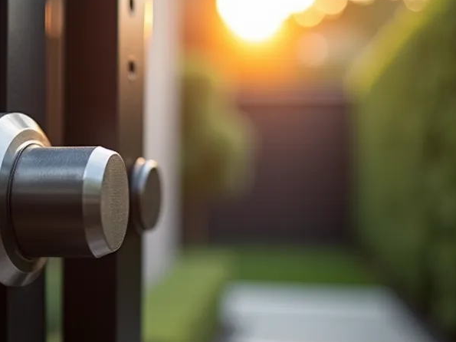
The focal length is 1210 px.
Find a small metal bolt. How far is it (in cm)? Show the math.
Position in the image: (145, 194)
Edge pixels: (144, 230), (145, 159)
Apparent size = sqrt((145 - 144)^2 + (230 - 159)^2) = 71 px
Physical size: about 2.7 cm
Depth = focal length * physical size / apparent size = 1210 * 2.7 / 71 = 46.0 cm
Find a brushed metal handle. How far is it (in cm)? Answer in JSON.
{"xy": [14, 198], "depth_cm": 40.0}
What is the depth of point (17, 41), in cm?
44.1
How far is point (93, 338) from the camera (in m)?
0.478
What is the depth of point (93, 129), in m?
0.469
